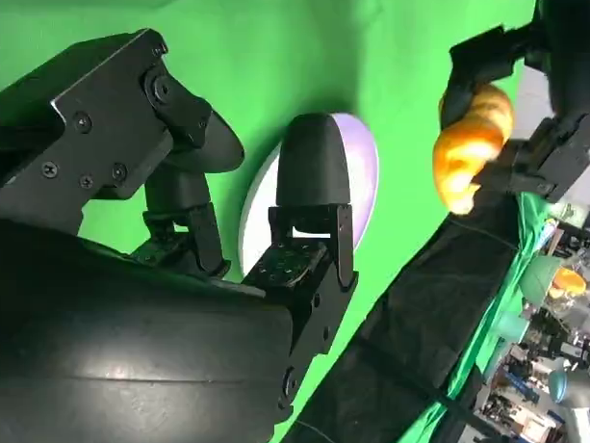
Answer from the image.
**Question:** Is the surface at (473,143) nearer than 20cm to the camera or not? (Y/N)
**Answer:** N

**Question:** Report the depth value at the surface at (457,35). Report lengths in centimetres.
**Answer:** 47.9

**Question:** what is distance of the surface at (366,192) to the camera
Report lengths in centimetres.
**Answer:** 43.3

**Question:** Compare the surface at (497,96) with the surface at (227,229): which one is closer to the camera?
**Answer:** surface at (497,96)

